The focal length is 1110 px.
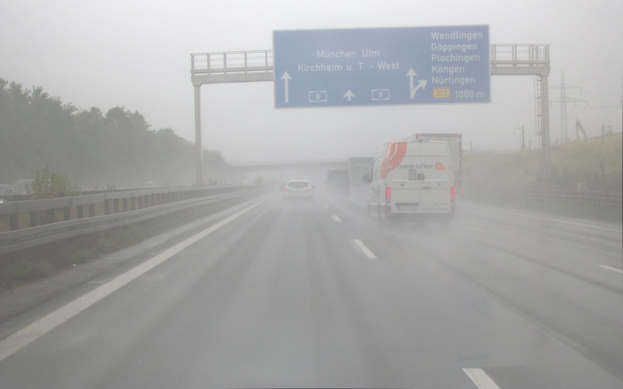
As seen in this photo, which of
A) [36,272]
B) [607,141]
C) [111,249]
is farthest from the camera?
[607,141]

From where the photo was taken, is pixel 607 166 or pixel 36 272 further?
pixel 607 166

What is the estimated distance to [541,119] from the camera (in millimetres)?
65968

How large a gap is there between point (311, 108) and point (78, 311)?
5477 cm

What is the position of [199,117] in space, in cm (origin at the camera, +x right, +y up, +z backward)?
(-661, 432, -6649)

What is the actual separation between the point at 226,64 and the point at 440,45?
42.1 ft

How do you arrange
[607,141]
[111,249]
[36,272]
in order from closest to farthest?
[36,272] → [111,249] → [607,141]

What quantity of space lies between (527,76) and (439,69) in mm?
5207

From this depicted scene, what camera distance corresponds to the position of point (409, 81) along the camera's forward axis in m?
66.7

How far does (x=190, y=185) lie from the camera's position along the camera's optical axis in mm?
66564

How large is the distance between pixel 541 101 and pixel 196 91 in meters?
20.5

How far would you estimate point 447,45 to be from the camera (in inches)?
2619

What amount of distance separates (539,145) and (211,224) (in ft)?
65.9

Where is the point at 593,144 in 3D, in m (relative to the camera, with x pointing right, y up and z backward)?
(16.70, 2.69, -65.43)

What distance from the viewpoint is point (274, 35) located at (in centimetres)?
6644

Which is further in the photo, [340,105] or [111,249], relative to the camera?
[340,105]

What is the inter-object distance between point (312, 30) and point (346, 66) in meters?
2.94

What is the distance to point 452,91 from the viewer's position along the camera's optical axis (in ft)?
219

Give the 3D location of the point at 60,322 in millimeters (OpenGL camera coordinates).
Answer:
(-2606, -1369, -11642)

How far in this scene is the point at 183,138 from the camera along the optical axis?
66.5m

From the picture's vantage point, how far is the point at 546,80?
65889mm

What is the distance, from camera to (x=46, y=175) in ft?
66.4

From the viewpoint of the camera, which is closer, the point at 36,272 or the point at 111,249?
the point at 36,272
